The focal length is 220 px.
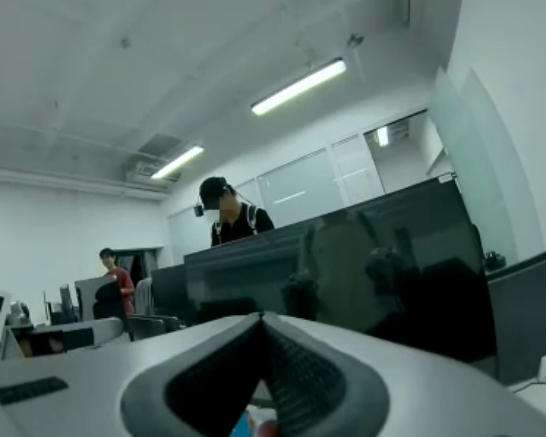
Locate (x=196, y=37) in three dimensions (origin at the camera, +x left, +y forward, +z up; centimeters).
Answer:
(86.1, 199.4, 206.9)

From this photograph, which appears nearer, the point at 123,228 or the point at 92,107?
the point at 92,107

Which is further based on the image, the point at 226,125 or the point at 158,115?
the point at 226,125

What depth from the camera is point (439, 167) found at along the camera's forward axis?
2.536 meters

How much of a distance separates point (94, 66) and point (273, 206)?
292.3 centimetres

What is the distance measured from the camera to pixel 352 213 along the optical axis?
0.372 metres

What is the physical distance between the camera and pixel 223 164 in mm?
3672

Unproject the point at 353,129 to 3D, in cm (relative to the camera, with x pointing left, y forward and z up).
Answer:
(-106.0, 267.5, 114.6)

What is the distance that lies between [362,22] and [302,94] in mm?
1334

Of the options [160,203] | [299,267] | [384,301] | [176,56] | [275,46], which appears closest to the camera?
[384,301]

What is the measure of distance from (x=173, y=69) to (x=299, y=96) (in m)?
1.804

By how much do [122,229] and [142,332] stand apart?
374.6 cm

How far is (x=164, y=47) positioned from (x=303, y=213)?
8.913ft

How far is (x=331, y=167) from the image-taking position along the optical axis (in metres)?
2.827

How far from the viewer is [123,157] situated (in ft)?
11.794

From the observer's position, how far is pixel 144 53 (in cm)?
190.5

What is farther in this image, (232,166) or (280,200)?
(232,166)

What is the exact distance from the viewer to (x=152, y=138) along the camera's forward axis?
3.494m

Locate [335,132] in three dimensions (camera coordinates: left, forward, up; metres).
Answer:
(-0.852, 2.786, 1.140)

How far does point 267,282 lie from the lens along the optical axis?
1.401ft

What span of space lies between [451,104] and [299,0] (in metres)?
1.978

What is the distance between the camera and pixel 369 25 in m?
2.327

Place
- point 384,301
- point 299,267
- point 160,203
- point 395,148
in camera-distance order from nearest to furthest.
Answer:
point 384,301 → point 299,267 → point 395,148 → point 160,203
